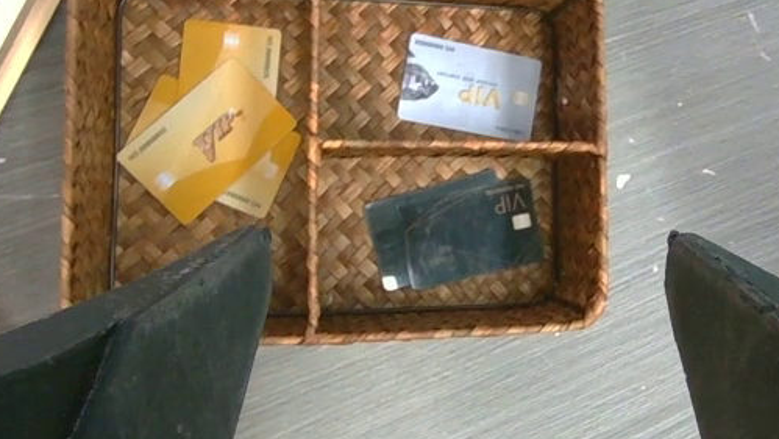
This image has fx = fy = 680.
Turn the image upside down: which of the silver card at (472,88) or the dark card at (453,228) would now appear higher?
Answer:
The dark card.
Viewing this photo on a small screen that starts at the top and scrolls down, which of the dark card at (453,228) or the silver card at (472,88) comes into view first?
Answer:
The silver card.
